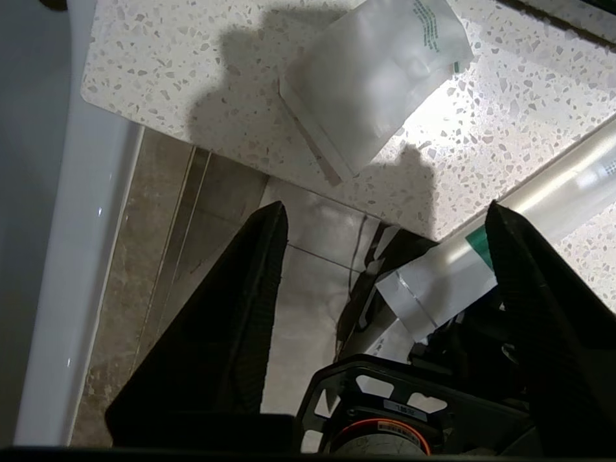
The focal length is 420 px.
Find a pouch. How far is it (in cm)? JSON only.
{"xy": [372, 85], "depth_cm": 21.3}
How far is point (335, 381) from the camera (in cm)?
35.8
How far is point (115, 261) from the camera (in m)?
0.52
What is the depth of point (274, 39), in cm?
21.0
